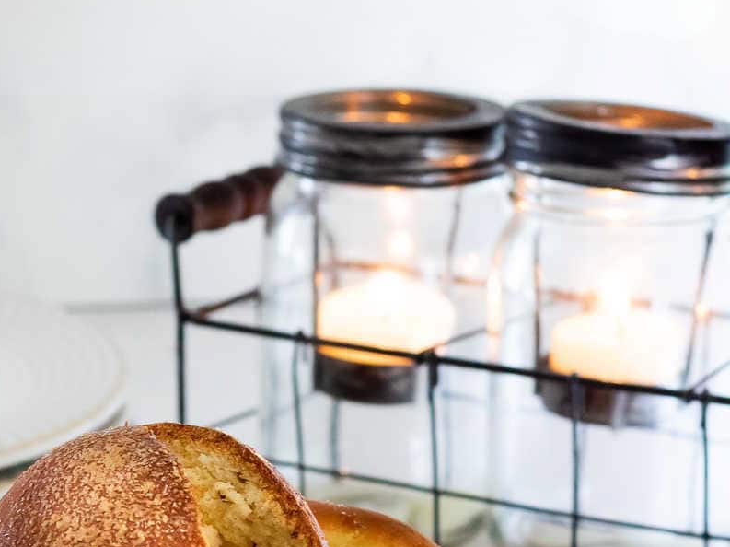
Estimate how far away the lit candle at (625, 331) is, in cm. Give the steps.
Endpoints: (548, 339), (686, 338)
Physical size ≈ 5.4 cm
Apparent size = √((686 − 548)² + (339 − 338)²) = 138 px
Focal length ≈ 3050 px
Depth = focal length × physical size ÷ apparent size = 3050 × 5.4 ÷ 138 = 119.3 cm
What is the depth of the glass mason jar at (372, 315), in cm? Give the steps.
Endpoints: (460, 94), (449, 546)
Physical size ≈ 19.0 cm
Apparent size = √((460 − 449)² + (546 − 94)²) = 452 px
Depth = focal length × physical size ÷ apparent size = 3050 × 19.0 ÷ 452 = 128.2 cm
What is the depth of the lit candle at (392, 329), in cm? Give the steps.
Endpoints: (315, 326), (455, 326)
Physical size ≈ 5.7 cm
Apparent size = 455 − 315 = 140 px
Depth = focal length × physical size ÷ apparent size = 3050 × 5.7 ÷ 140 = 124.2 cm
